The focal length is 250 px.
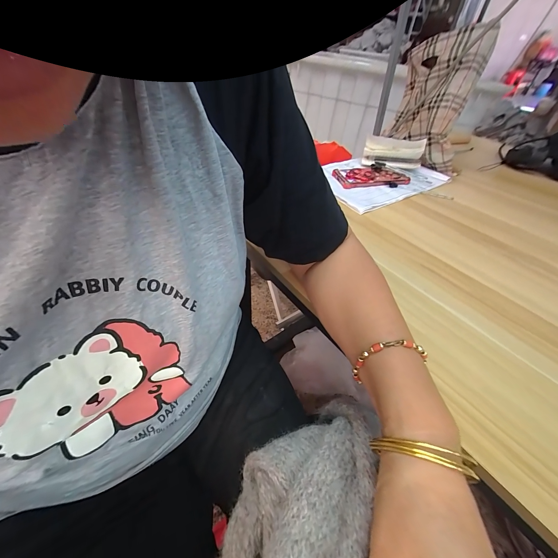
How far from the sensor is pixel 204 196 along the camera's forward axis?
0.600ft

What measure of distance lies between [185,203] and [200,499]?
33.4 centimetres

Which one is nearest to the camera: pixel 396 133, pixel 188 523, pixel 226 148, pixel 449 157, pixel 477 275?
pixel 226 148

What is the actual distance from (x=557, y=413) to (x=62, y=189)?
424mm

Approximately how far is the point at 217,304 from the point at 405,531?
18.7 cm

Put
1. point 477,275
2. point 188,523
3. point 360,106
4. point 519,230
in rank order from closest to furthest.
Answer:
point 188,523
point 477,275
point 519,230
point 360,106

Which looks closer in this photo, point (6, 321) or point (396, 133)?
point (6, 321)

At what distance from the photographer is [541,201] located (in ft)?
1.81

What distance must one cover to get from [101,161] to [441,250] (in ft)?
1.49

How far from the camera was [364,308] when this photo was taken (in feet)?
0.74

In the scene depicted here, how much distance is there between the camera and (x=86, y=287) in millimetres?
156

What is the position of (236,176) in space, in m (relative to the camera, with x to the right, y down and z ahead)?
(-0.033, -0.080, 0.196)

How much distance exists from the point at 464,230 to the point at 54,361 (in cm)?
57.4

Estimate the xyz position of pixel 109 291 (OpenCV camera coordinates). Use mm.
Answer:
(-112, 9, 164)

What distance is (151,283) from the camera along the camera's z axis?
0.18m

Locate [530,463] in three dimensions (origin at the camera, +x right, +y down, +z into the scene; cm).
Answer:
(20.9, 15.3, 20.7)

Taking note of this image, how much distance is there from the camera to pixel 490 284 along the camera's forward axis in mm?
359

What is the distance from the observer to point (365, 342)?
0.21 m

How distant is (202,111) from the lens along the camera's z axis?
15.5 centimetres

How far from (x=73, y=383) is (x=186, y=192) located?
0.15m

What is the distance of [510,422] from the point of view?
226 mm

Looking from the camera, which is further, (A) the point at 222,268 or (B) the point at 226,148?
(A) the point at 222,268

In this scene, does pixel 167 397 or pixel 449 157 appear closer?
pixel 167 397
